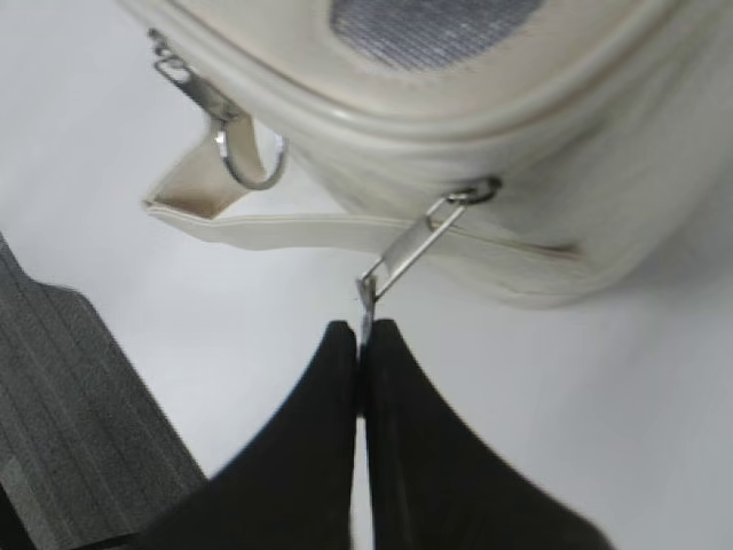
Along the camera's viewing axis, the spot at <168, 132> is 31.5 cm out.
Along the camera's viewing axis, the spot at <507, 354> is 21.3 cm out.
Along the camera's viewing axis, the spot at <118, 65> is 34.9 cm out.
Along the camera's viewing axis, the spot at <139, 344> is 28.6 cm out.
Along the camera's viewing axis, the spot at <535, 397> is 20.5 cm out.
